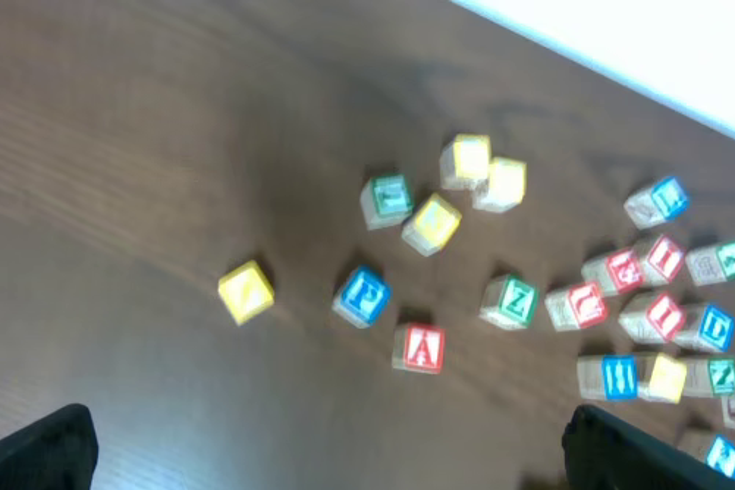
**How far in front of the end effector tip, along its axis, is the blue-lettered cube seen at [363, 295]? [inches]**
about 9.3 in

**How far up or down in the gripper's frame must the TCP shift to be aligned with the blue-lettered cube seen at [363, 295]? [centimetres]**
down 10.3 cm

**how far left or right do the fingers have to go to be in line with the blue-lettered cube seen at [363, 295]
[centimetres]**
right 2.7 cm

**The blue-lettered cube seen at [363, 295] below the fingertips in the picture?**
no

